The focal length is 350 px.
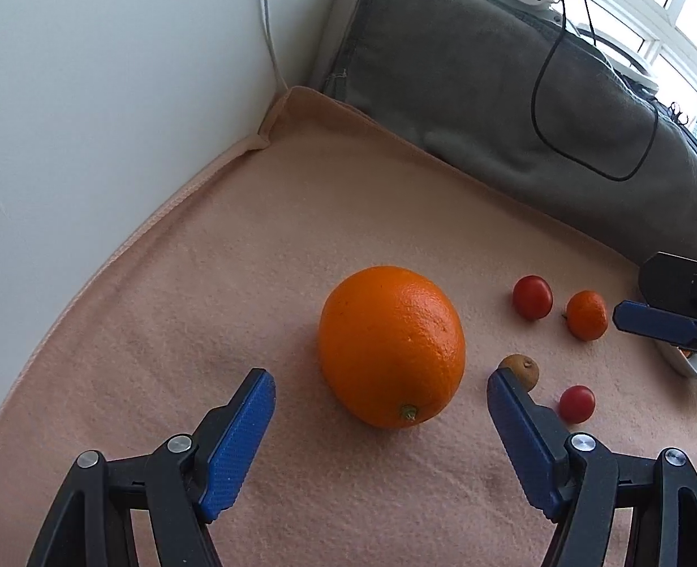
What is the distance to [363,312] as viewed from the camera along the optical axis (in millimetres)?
130

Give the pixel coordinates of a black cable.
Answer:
(533, 101)

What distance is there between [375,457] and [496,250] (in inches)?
8.22

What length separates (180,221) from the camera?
19.7cm

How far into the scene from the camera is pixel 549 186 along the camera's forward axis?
30.7 centimetres

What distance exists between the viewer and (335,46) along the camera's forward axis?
0.960 ft

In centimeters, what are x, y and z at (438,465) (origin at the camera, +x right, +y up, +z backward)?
(4.0, -8.4, -14.0)

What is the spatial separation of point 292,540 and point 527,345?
190 mm

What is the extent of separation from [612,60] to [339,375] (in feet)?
2.194

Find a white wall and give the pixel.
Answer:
(77, 74)

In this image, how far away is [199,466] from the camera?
0.224 feet

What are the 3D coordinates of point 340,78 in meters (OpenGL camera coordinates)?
(-0.012, 0.203, -0.303)

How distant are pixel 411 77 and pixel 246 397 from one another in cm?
32.3

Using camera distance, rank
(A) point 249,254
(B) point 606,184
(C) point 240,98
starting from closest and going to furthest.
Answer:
(A) point 249,254, (C) point 240,98, (B) point 606,184

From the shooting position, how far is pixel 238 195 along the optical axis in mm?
228

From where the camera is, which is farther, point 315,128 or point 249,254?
point 315,128

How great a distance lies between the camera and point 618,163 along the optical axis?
26.9 cm

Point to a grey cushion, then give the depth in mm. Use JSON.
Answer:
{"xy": [479, 74], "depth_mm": 273}

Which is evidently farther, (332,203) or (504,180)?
(504,180)

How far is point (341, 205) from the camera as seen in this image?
254mm

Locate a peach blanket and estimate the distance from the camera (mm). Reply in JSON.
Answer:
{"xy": [285, 222], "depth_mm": 224}
